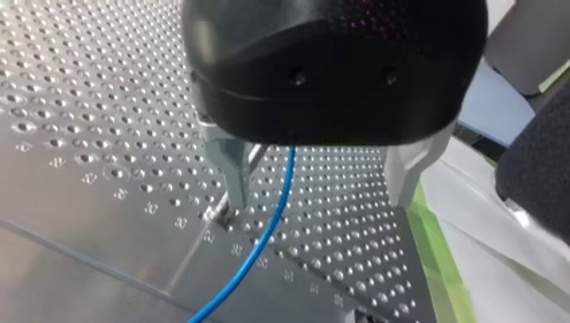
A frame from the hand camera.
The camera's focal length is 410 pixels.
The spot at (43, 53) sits 12.5in from the camera.
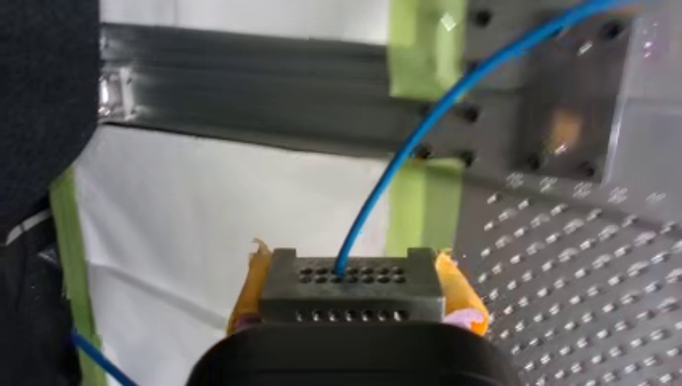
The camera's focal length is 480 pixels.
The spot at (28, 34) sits 15.5in from the camera.
